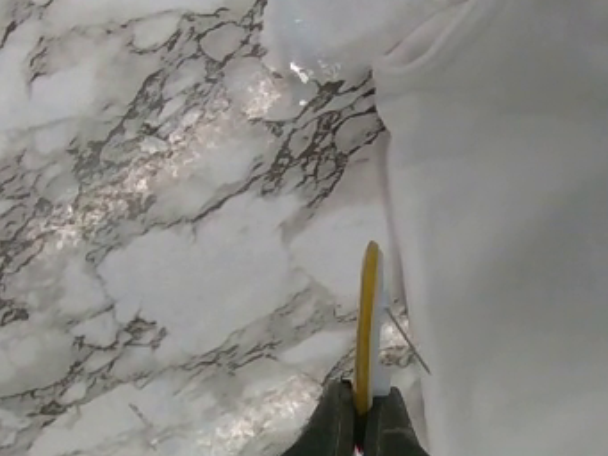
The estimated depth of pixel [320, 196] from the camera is 211 millimeters.
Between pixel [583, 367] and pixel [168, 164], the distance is 146 millimeters.
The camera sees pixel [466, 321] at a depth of 218 millimeters.
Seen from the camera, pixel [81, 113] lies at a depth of 210 millimeters.
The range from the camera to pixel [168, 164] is 212 millimeters.
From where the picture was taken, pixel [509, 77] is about 200 millimeters away.
